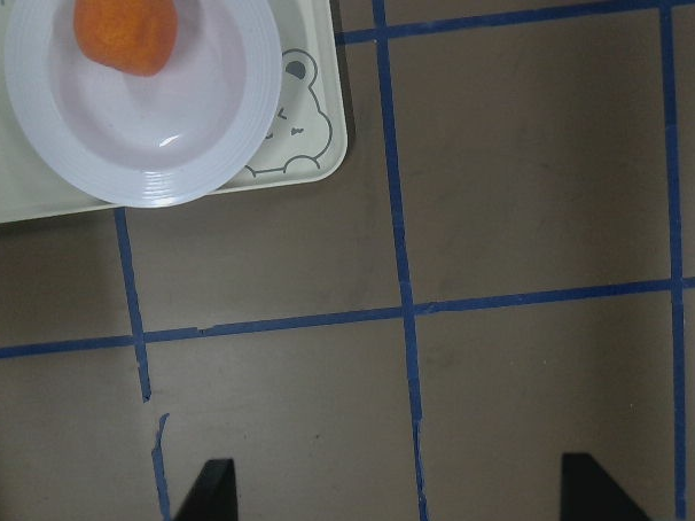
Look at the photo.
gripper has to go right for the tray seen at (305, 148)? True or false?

False.

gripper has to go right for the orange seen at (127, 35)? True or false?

False.

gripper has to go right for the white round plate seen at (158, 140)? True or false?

False.

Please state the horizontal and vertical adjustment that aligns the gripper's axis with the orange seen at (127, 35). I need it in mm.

181 mm left, then 208 mm up.

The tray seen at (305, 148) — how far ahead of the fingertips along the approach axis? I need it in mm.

317 mm forward.

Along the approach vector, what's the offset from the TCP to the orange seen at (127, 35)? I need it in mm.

257 mm.

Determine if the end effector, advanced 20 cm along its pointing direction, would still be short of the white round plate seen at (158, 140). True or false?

True.

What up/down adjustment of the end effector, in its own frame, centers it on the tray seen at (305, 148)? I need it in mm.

133 mm up.

